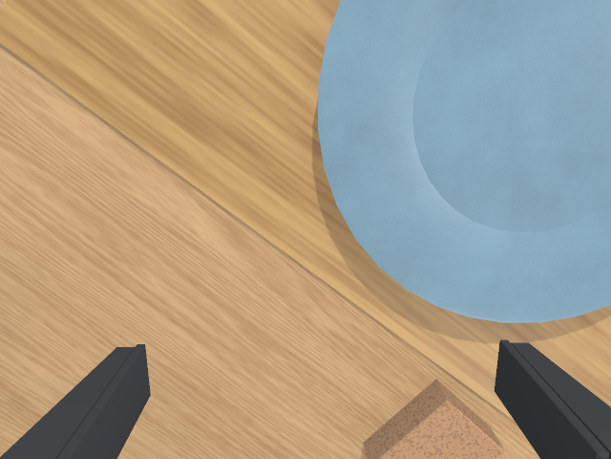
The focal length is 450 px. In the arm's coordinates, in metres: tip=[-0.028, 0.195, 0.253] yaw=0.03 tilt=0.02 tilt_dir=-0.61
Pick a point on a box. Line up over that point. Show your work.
Box: pixel (434, 430)
Where the gripper would land: (304, 204)
Error right in the picture ≈ 0.074 m
Error up in the picture ≈ -0.130 m
Picture right, in the arm's axes = (cos(yaw), sin(yaw)) = (cos(0.03), sin(0.03)) = (1.000, 0.030)
Picture up, in the arm's axes = (-sin(yaw), cos(yaw)) = (-0.030, 1.000)
Move = error right * picture right + error up * picture up = 0.074 * (1.000, 0.030) + (-0.130) * (-0.030, 1.000) = (0.078, -0.128) m
Goal = tip + move = (-0.028, 0.195) + (0.078, -0.128) = (0.050, 0.067) m
Distance to move = sqrt(0.078^2 + (-0.128)^2) = 0.150 m
Lined up to begin with (within 0.02 m)? 0.150 >= 0.02, so no
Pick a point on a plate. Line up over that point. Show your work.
Plate: pixel (475, 149)
Where the gripper would land: (304, 204)
Error right in the picture ≈ 0.090 m
Error up in the picture ≈ 0.028 m
Picture right, in the arm's axes = (cos(yaw), sin(yaw)) = (cos(0.03), sin(0.03)) = (1.000, 0.030)
Picture up, in the arm's axes = (-sin(yaw), cos(yaw)) = (-0.030, 1.000)
Move = error right * picture right + error up * picture up = 0.090 * (1.000, 0.030) + 0.028 * (-0.030, 1.000) = (0.089, 0.031) m
Goal = tip + move = (-0.028, 0.195) + (0.089, 0.031) = (0.061, 0.226) m
Distance to move = sqrt(0.089^2 + 0.031^2) = 0.094 m
Lined up to begin with (within 0.02 m)? 0.094 >= 0.02, so no
